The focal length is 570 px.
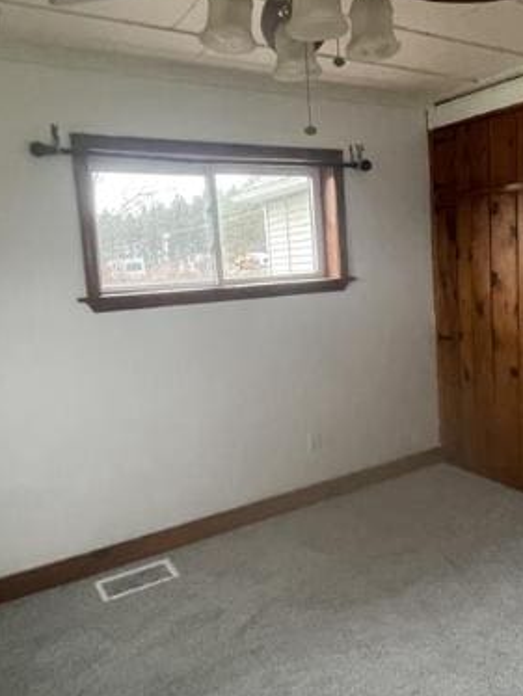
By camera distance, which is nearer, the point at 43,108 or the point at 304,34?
the point at 304,34

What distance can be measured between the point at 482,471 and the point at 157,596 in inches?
79.4

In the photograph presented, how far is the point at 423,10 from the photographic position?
6.59 feet

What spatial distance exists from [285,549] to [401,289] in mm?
1667

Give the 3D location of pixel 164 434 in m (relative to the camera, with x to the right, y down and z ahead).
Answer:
(-0.45, 0.42, 2.87)

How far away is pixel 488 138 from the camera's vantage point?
9.93 feet

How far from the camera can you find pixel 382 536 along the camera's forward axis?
2.77 meters

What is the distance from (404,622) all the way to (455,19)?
232 cm

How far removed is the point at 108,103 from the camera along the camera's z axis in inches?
103

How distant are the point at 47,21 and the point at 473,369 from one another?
2.76 m

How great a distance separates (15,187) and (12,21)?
632mm

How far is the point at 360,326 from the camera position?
3.31m

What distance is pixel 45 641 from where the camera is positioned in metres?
2.28

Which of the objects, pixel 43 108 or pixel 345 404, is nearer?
pixel 43 108

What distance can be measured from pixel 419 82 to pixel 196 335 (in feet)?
6.08

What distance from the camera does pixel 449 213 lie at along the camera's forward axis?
3342mm

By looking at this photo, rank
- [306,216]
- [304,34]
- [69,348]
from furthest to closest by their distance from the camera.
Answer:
[306,216] → [69,348] → [304,34]

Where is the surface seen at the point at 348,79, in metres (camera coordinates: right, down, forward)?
(0.48, -1.44, 2.94)

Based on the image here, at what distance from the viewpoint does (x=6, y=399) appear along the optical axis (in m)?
2.57

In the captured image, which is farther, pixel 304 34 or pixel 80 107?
pixel 80 107

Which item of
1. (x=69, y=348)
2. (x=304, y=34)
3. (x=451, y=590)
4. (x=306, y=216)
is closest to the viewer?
(x=304, y=34)

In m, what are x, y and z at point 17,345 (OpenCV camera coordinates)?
(-1.02, -0.02, 2.57)

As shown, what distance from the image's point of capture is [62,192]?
2.58 meters
